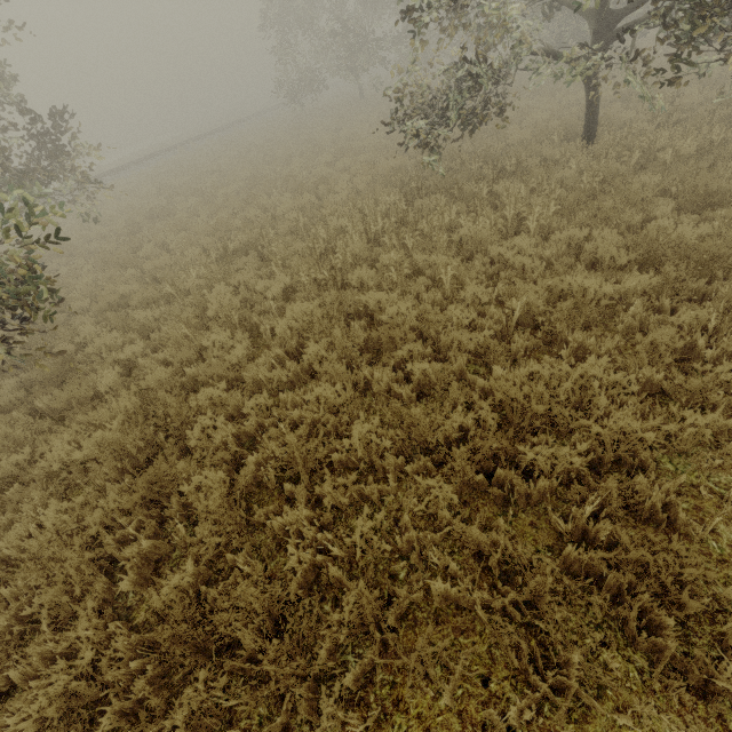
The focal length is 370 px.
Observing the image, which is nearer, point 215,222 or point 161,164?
point 215,222

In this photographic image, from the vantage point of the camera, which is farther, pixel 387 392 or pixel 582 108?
pixel 582 108

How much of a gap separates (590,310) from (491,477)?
308cm

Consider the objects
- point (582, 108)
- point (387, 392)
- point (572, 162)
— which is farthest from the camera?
point (582, 108)

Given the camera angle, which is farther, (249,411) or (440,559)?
(249,411)

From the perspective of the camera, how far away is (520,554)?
3.10 meters

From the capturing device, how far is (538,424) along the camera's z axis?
3811mm

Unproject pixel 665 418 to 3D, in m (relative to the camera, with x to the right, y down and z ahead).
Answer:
(3.14, 0.55, 3.84)

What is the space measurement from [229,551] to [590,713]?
3283 millimetres

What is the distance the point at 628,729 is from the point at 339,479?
2.67 meters

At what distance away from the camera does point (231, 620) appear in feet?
10.1

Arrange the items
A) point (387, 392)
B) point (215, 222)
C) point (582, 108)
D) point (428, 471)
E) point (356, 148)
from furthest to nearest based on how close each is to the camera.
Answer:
point (356, 148) → point (582, 108) → point (215, 222) → point (387, 392) → point (428, 471)

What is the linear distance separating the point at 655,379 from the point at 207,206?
15.1m

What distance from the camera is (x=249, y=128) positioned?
31.8 metres

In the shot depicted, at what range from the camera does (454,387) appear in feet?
14.3

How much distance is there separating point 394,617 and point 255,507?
185cm

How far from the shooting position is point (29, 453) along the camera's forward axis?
17.3 feet

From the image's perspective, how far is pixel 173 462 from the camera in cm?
452

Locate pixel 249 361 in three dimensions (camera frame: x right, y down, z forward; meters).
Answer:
(-1.93, -0.07, 6.07)

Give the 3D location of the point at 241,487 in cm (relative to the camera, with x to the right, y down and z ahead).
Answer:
(-134, 132, 396)

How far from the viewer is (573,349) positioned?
4660 millimetres
